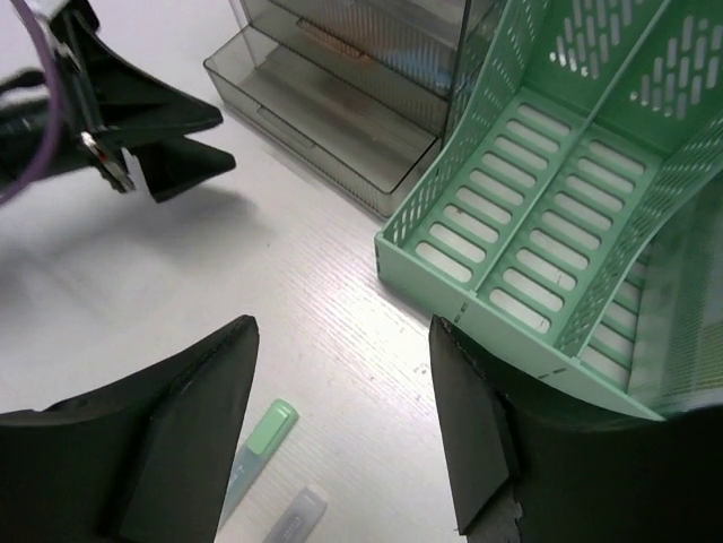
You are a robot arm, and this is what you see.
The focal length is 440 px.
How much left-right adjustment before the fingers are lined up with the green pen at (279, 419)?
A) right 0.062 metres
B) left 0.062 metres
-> B
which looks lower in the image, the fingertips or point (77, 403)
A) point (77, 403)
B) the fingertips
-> A
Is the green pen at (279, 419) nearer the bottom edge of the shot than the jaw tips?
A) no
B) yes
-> B
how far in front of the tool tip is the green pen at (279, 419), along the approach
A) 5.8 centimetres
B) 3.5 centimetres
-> A
